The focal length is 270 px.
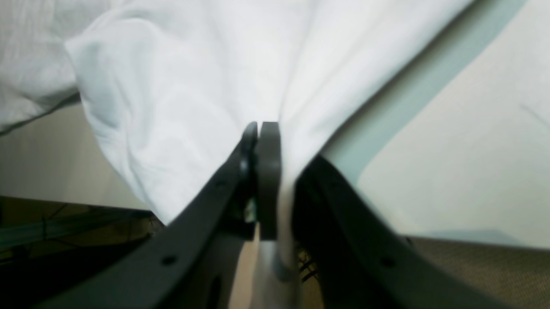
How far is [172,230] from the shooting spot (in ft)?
0.22

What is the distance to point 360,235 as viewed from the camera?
65 mm

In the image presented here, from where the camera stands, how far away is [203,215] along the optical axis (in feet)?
0.23

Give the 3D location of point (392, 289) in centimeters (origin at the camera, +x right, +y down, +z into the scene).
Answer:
(2.2, 2.5, 5.0)

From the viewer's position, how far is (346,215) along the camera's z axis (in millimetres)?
72

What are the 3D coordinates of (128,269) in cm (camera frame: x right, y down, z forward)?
(-3.0, 2.3, 5.5)

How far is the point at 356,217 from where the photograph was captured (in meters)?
0.07

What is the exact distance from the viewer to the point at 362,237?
64 millimetres

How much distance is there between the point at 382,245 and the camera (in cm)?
6.2

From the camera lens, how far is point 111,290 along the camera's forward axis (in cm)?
5.0

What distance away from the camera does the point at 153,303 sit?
47mm

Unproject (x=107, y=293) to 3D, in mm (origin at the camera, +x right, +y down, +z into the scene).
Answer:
(-31, 26, 49)
